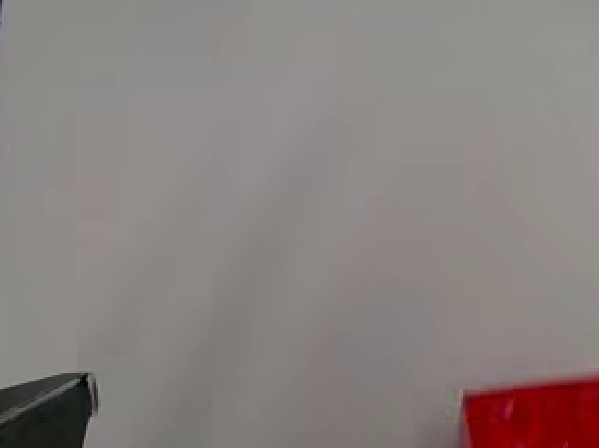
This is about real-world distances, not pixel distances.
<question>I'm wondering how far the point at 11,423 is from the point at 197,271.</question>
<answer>The distance is about 131 millimeters.</answer>
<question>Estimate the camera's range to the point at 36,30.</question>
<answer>Approximately 271 millimeters.</answer>
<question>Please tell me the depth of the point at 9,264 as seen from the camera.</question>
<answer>216 millimeters, roughly.</answer>
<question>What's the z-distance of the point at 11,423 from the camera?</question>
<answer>Close to 77 millimeters.</answer>
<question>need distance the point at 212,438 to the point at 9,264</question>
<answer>About 76 millimeters, straight-line.</answer>
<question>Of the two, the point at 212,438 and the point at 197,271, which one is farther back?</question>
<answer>It's the point at 197,271.</answer>
